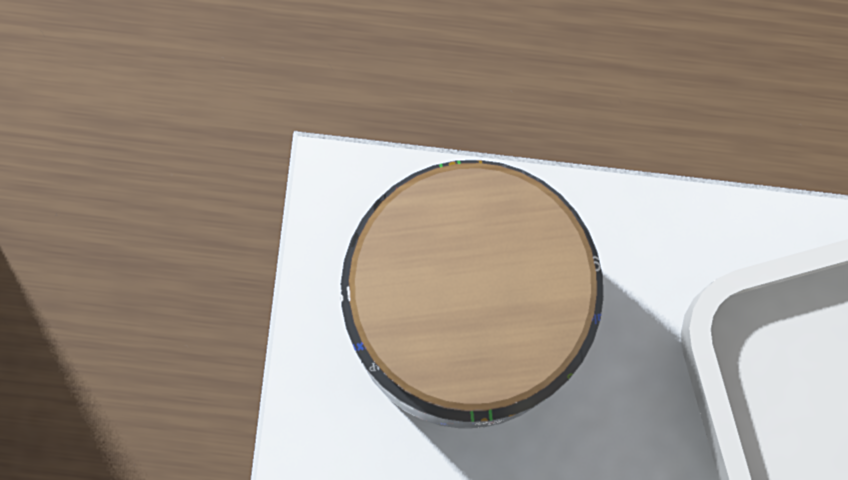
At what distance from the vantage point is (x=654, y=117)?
1.777m

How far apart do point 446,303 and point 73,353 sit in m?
0.949

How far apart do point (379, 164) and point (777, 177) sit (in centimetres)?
83.1

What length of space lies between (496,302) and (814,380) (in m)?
0.180

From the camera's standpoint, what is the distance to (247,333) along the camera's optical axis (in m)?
1.763

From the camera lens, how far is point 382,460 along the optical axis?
3.196 feet

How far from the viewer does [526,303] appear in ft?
2.782

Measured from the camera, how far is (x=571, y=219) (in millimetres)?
851

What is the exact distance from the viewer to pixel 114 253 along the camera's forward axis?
1769mm

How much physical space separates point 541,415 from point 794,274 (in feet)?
0.362

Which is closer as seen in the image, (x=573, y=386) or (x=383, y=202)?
(x=383, y=202)

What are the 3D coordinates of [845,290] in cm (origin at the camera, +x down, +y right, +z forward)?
(1.9, 16.0, 97.7)

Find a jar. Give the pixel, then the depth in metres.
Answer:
(471, 292), 0.848 metres

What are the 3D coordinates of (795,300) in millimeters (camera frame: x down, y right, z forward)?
(23, 141, 977)

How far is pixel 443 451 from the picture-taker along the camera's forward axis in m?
0.974

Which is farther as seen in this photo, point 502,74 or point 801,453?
point 502,74

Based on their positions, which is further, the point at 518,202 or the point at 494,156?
the point at 494,156

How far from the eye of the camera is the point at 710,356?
94.4cm
